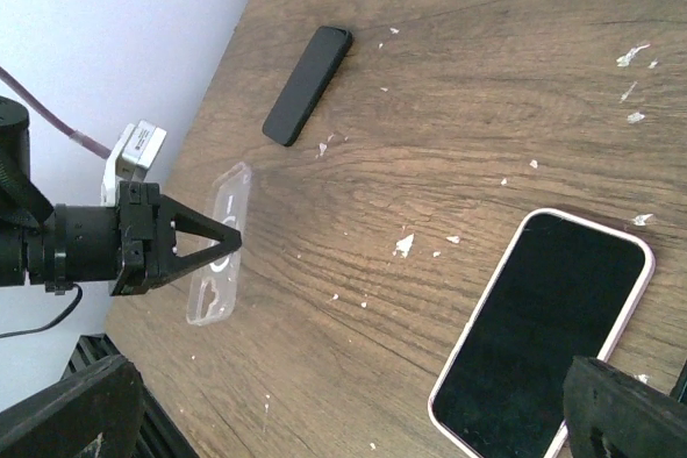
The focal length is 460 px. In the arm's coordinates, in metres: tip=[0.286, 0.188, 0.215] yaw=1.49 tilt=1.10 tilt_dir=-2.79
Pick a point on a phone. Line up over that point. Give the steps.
Phone: at (571, 278)
Going straight down, the gripper lands at: (605, 434)
Error right in the picture ≈ 0.005 m, ignoring height (the point only appears left of the landing spot because of the viewpoint)
Error up in the picture ≈ 0.080 m
Picture right, in the arm's axes = (cos(yaw), sin(yaw)) = (cos(1.49), sin(1.49)) = (0.081, 0.997)
Picture up, in the arm's axes = (-sin(yaw), cos(yaw)) = (-0.997, 0.081)
Move = error right × picture right + error up × picture up = 0.005 × (0.081, 0.997) + 0.080 × (-0.997, 0.081) = (-0.079, 0.011) m
New position = tip + move = (0.286, 0.188) + (-0.079, 0.011) = (0.207, 0.199) m
Distance to move = √((-0.079)² + 0.011²) = 0.080 m
Lined up before the move (within 0.02 m)? 0.080 ≥ 0.02, so no
